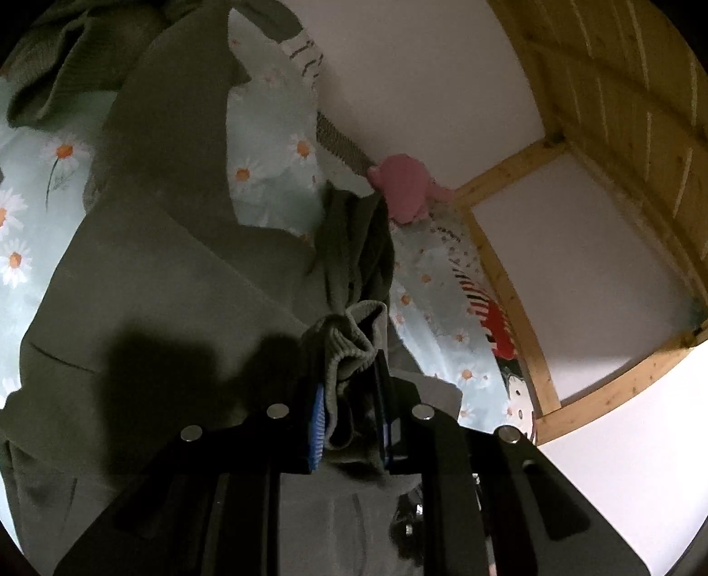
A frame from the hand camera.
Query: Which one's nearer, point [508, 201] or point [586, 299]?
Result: That's point [586, 299].
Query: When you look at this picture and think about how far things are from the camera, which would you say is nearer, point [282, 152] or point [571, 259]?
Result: Point [282, 152] is nearer.
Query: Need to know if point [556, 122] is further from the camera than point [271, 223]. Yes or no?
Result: Yes
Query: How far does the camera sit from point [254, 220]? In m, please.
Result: Somewhere near 0.288 m.
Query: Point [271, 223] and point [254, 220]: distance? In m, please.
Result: Just about 0.026 m.
